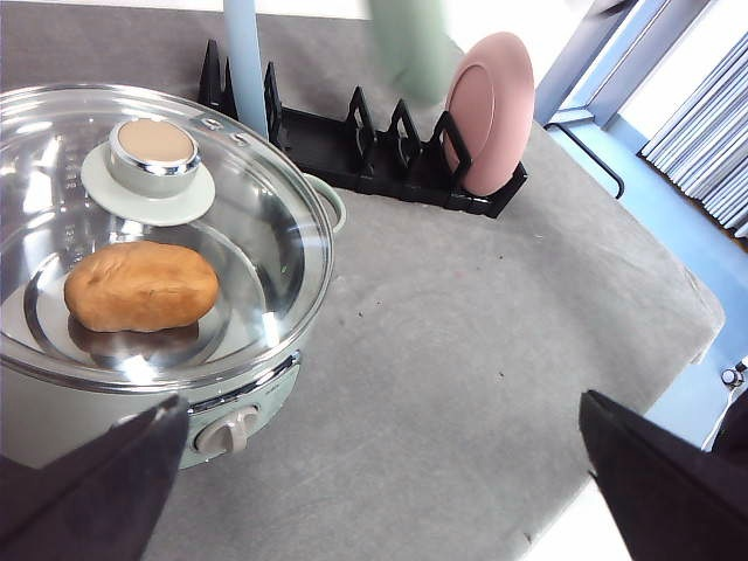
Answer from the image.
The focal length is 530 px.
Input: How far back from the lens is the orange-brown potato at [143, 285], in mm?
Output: 346
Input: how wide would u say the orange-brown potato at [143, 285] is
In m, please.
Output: 0.061
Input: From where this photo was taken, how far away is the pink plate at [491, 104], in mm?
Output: 636
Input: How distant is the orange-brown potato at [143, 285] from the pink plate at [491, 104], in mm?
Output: 457
